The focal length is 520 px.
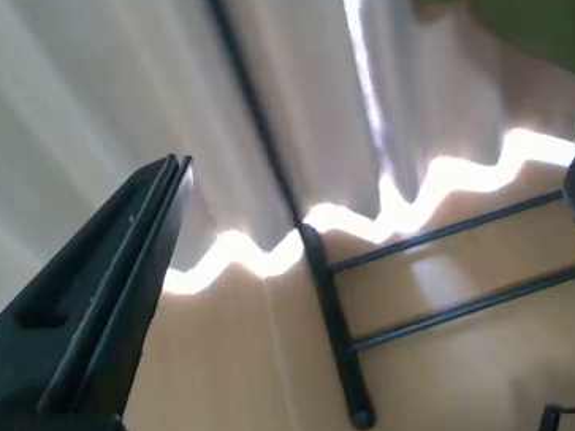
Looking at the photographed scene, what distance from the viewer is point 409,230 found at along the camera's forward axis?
954 mm

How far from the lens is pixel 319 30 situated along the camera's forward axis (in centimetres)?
67.8

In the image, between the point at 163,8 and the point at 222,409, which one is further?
the point at 222,409

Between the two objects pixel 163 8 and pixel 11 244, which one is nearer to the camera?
pixel 163 8

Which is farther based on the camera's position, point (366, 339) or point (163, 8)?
point (366, 339)

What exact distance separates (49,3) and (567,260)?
0.848 meters

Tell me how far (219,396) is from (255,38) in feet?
1.866

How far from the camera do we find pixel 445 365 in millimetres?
794

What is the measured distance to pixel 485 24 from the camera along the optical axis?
0.624 meters

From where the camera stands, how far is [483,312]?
0.827m

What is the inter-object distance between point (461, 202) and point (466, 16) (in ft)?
1.181

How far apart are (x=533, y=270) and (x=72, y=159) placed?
0.759 meters

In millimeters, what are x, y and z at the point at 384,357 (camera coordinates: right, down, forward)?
(156, 228, 830)

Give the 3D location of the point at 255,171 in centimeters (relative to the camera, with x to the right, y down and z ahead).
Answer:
(-5.1, -7.3, 86.0)

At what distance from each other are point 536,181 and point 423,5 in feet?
1.431

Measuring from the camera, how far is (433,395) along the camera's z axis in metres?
0.772

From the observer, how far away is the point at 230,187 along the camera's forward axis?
0.886 metres

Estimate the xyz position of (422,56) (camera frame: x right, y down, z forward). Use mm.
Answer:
(208, -247, 770)

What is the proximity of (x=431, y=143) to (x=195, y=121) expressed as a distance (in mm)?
427

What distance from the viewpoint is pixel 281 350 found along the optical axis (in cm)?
88.4

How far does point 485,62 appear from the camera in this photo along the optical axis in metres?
0.802
